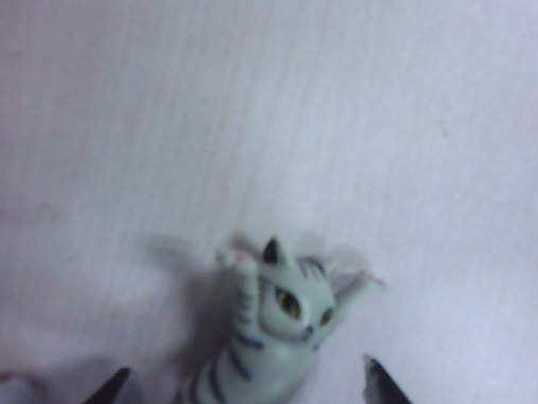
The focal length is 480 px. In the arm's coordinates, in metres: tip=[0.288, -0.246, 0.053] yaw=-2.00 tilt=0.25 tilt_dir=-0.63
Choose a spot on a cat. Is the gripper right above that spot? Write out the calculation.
Cat: pixel (266, 341)
Spot straight below the gripper: (251, 374)
Gap right in the image ≈ 0.003 m
Gap up in the image ≈ 0.007 m
Image right, in the arm's axes = (cos(yaw), sin(yaw)) = (cos(-2.00), sin(-2.00)) = (-0.416, -0.909)
Image up, in the arm's axes = (-sin(yaw), cos(yaw)) = (0.909, -0.416)
Move = gap right × image right + gap up × image up = 0.003 × (-0.416, -0.909) + 0.007 × (0.909, -0.416) = (0.005, -0.006) m
Goal = tip + move = (0.288, -0.246) + (0.005, -0.006) = (0.293, -0.252) m
Length of the move = √(0.005² + (-0.006)²) = 0.008 m
Lined up (within 0.02 m)? 0.008 < 0.02, so yes
